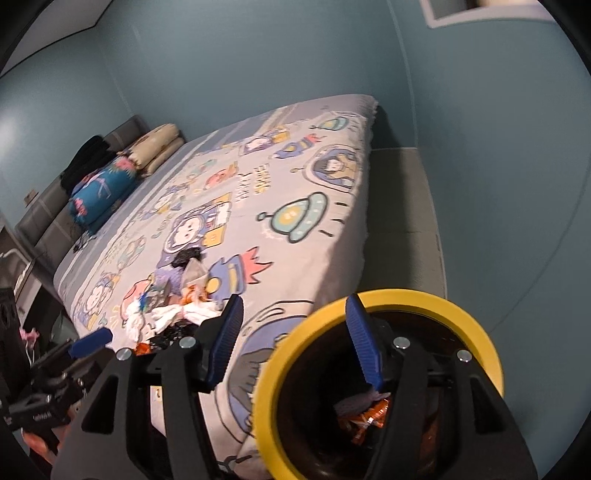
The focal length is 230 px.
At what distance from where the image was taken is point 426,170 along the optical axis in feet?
3.809

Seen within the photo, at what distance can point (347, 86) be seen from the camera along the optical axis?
1.269 m

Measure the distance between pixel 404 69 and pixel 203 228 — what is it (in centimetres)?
150.6

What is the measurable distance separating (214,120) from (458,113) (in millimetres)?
1905

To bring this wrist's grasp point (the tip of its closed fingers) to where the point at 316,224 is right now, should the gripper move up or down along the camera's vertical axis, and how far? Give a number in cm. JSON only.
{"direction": "up", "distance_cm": 6.9}

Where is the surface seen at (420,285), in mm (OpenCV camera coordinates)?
(482, 174, 765)

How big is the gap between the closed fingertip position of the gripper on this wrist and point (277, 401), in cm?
16.6

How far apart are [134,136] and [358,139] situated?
239.6 centimetres

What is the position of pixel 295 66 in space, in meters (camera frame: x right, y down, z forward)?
(0.003, -1.214, 1.245)

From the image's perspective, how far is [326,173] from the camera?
1.991 feet

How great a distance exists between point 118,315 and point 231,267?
415 millimetres

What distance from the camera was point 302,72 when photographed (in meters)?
1.270

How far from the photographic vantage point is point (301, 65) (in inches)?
48.42

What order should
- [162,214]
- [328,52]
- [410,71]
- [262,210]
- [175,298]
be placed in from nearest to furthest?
[175,298] < [262,210] < [162,214] < [410,71] < [328,52]

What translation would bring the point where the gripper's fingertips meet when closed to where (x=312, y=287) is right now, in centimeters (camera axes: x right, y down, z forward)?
(2.8, 4.3, 25.0)

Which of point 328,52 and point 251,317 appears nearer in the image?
point 251,317

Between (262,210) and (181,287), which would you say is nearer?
(181,287)

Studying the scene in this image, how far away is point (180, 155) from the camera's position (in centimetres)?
160.9

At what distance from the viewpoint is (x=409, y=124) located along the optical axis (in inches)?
51.89

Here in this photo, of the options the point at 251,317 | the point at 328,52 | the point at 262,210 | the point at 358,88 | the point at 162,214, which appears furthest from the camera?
the point at 358,88

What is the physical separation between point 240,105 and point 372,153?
3.677 ft

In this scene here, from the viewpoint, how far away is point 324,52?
111.3 centimetres

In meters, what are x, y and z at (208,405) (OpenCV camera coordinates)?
(-0.134, 0.257, 0.263)

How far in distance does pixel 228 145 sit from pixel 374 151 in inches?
41.56

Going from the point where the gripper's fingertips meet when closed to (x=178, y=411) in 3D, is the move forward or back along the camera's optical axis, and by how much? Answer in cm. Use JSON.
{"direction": "back", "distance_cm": 8.4}

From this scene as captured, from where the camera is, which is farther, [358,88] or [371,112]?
[358,88]

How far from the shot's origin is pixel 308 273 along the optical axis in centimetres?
39.8
